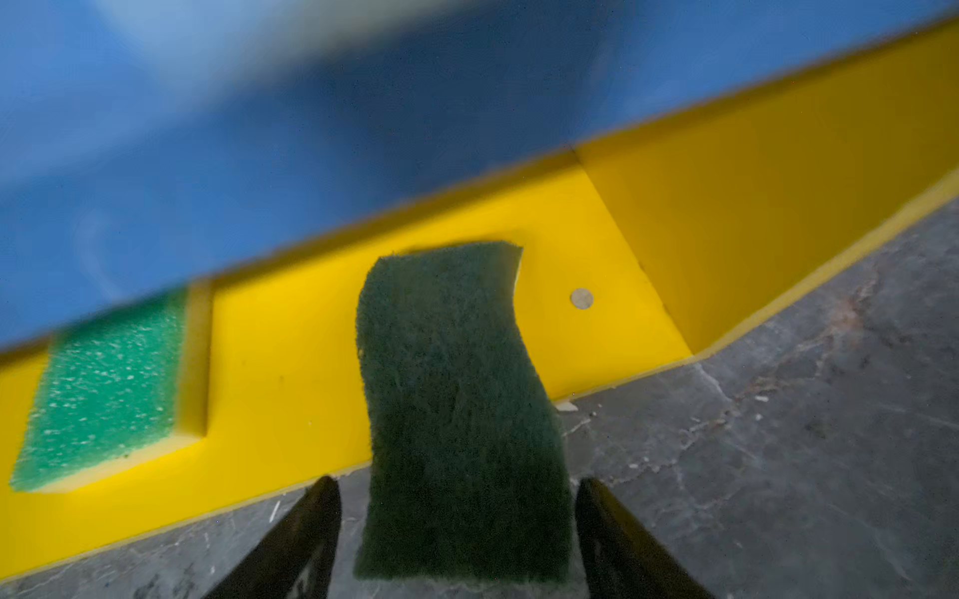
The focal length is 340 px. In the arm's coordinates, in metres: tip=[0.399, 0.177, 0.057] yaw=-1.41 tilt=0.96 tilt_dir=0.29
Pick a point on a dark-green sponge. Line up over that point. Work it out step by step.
Dark-green sponge: at (471, 504)
Going straight down, the gripper lands at: (463, 491)
Offset right in the picture ~ 0.002 m
Offset up in the picture ~ -0.003 m
Picture right, in the arm's axes = (cos(yaw), sin(yaw)) = (cos(-1.41), sin(-1.41)) = (0.160, -0.987)
Picture up, in the arm's axes = (-sin(yaw), cos(yaw)) = (0.987, 0.160)
Move = offset right * picture right + offset up * picture up = 0.002 * (0.160, -0.987) + (-0.003) * (0.987, 0.160) = (-0.003, -0.002) m
Goal = tip + move = (0.399, 0.177) + (-0.003, -0.002) = (0.396, 0.175) m
Length of the move = sqrt((-0.003)**2 + (-0.002)**2) = 0.004 m
Lined up to begin with (within 0.02 m)? 0.004 < 0.02, so yes
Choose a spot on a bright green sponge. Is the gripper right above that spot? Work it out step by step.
Bright green sponge: at (118, 410)
Going straight down, the gripper lands at: (463, 491)
Offset right in the picture ~ -0.148 m
Offset up in the picture ~ 0.029 m
Picture right, in the arm's axes = (cos(yaw), sin(yaw)) = (cos(-1.41), sin(-1.41)) = (0.160, -0.987)
Picture up, in the arm's axes = (-sin(yaw), cos(yaw)) = (0.987, 0.160)
Move = offset right * picture right + offset up * picture up = -0.148 * (0.160, -0.987) + 0.029 * (0.987, 0.160) = (0.005, 0.151) m
Goal = tip + move = (0.399, 0.177) + (0.005, 0.151) = (0.404, 0.328) m
Length of the move = sqrt(0.005**2 + 0.151**2) = 0.151 m
Lined up (within 0.02 m)? 0.151 >= 0.02, so no
